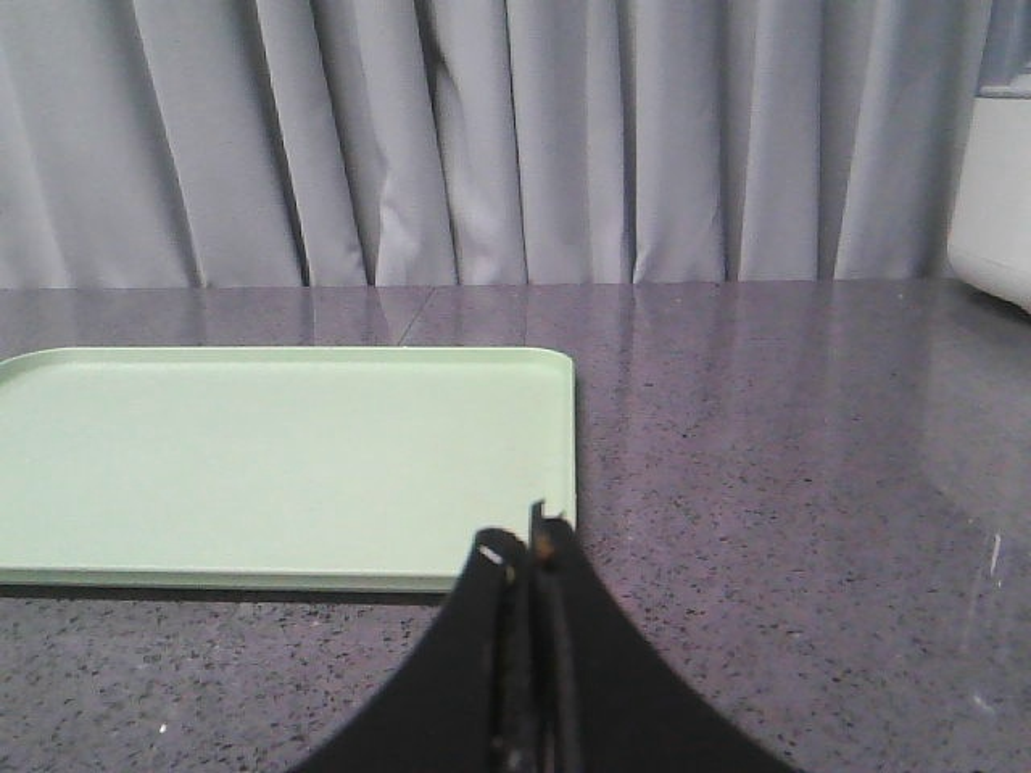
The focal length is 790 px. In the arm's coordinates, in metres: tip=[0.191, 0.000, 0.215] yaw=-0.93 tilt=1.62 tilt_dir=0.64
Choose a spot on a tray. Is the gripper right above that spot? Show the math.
Tray: at (274, 459)
Where the gripper would land: below the image
Gap right in the image ≈ -0.132 m
Gap up in the image ≈ 0.270 m
Image right, in the arm's axes = (cos(yaw), sin(yaw)) = (cos(-0.93), sin(-0.93)) = (0.598, -0.802)
Image up, in the arm's axes = (-sin(yaw), cos(yaw)) = (0.802, 0.598)
Move = gap right × image right + gap up × image up = -0.132 × (0.598, -0.802) + 0.270 × (0.802, 0.598) = (0.138, 0.267) m
Target = tip + move = (0.191, 0.000) + (0.138, 0.267) = (0.329, 0.267) m
Distance to move = √(0.138² + 0.267²) = 0.301 m
Lined up (within 0.02 m)? 0.301 ≥ 0.02, so no
